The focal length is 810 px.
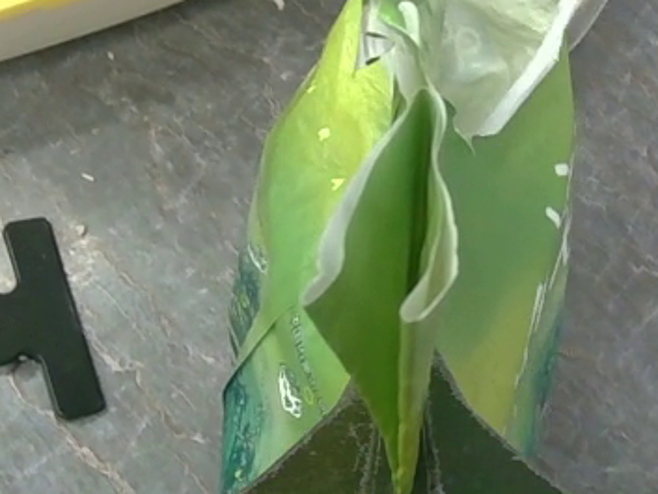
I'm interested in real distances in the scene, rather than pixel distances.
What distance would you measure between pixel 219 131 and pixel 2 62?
117 mm

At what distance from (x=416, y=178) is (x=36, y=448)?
324 mm

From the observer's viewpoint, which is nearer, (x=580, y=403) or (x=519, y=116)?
(x=519, y=116)

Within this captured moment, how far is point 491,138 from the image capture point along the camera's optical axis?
189 mm

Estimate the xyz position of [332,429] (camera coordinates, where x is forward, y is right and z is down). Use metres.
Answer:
(0.101, 0.001, 0.023)

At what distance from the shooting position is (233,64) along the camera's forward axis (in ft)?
1.474

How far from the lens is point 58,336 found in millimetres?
396

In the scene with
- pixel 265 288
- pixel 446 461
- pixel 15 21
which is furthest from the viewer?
pixel 15 21

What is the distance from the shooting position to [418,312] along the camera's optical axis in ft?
0.358

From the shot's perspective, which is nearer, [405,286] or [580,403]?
[405,286]

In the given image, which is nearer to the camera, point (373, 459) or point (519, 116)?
point (373, 459)

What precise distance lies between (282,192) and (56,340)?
0.234m

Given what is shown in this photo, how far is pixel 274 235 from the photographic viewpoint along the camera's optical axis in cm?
20.0

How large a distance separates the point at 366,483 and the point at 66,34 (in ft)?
1.281

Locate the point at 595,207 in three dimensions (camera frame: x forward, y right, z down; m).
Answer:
(0.441, 0.151, -0.022)

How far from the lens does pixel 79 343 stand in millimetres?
397

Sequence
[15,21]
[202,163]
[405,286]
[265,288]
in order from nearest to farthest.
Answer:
[405,286], [265,288], [15,21], [202,163]

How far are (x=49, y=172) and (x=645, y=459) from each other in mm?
342

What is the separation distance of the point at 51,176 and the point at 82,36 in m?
0.081

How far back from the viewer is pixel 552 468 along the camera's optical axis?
1.309 ft

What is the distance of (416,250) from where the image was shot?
0.378ft

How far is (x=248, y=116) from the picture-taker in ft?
1.448

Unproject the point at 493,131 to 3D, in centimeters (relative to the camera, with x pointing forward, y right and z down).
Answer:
(19.0, 4.0, -2.8)
